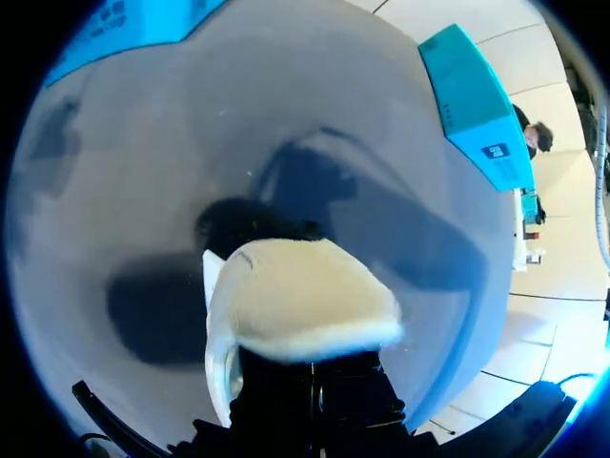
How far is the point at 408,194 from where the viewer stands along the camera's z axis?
216 mm

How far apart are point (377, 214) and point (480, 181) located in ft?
1.17

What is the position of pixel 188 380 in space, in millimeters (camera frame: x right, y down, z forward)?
(-116, 129, 114)

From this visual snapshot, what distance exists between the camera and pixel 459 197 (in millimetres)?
277

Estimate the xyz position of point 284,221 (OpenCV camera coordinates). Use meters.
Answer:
(-0.026, -0.010, 0.155)

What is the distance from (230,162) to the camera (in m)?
0.14

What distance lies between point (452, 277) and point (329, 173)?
25.5 cm

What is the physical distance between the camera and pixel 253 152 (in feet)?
0.47

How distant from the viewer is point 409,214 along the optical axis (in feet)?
0.71

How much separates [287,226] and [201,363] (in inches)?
5.53

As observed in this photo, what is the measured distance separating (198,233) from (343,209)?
12.2cm

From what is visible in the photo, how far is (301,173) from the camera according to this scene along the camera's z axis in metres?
0.16

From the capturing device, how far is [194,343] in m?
0.12

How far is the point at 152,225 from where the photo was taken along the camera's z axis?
0.11 meters

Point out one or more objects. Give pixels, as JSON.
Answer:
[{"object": "shoe", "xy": [300, 301]}, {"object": "blue box", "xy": [477, 106]}]

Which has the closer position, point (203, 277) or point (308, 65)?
point (203, 277)

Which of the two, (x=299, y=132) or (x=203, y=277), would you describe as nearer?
(x=203, y=277)

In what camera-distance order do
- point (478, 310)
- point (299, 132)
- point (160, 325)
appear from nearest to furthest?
point (160, 325) < point (299, 132) < point (478, 310)
